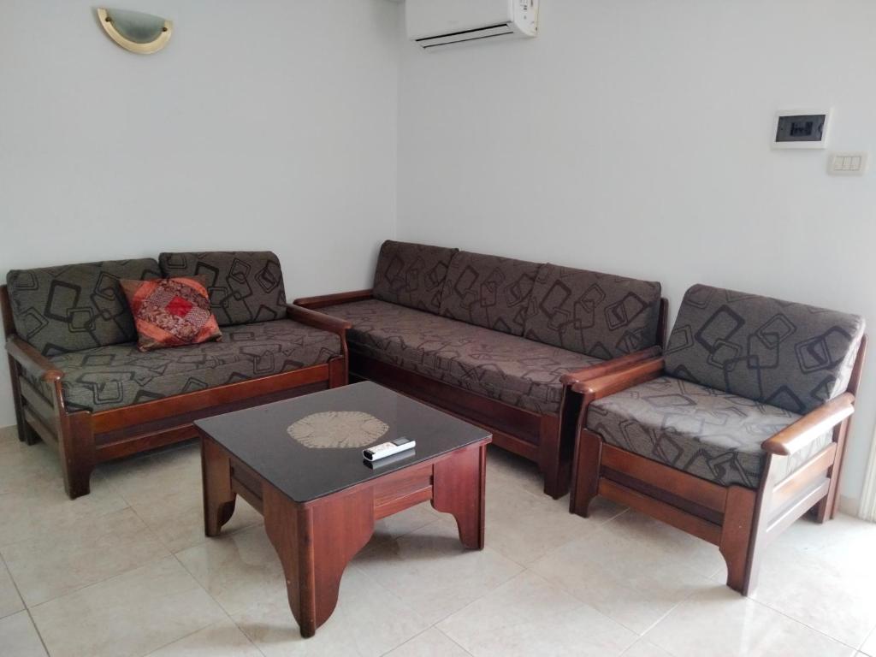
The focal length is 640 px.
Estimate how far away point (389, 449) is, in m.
1.956
